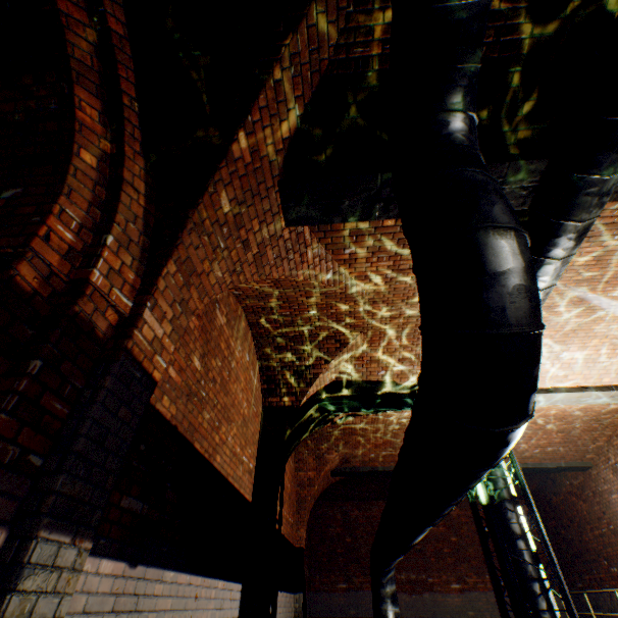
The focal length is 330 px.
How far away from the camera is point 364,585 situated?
12480mm

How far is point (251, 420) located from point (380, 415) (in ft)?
13.2

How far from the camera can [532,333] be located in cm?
160

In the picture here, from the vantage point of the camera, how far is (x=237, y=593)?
453cm

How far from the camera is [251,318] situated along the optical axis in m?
5.77

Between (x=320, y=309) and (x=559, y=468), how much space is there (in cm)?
1042

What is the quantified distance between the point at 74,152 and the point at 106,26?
1020 mm

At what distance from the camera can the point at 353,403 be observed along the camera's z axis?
710 cm

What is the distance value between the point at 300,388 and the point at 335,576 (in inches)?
430

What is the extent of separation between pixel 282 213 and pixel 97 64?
6.30 ft

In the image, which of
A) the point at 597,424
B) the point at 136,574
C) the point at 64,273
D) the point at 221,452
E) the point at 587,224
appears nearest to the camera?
the point at 64,273

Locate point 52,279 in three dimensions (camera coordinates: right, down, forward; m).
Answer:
(-1.51, -0.17, 1.94)

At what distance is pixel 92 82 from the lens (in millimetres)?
2317

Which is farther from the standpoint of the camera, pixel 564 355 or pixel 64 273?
pixel 564 355

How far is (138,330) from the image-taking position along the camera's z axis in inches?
89.5

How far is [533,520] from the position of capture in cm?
506

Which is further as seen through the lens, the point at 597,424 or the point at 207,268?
the point at 597,424

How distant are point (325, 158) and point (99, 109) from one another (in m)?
1.97

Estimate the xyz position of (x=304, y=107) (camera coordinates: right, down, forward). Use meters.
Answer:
(-0.04, -1.91, 3.09)

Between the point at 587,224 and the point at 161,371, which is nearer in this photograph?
the point at 161,371

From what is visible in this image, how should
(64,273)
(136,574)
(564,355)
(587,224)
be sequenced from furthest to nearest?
1. (564,355)
2. (587,224)
3. (136,574)
4. (64,273)

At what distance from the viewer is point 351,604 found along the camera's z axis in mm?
12172

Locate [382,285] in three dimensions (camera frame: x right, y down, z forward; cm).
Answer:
(115, -37, 508)
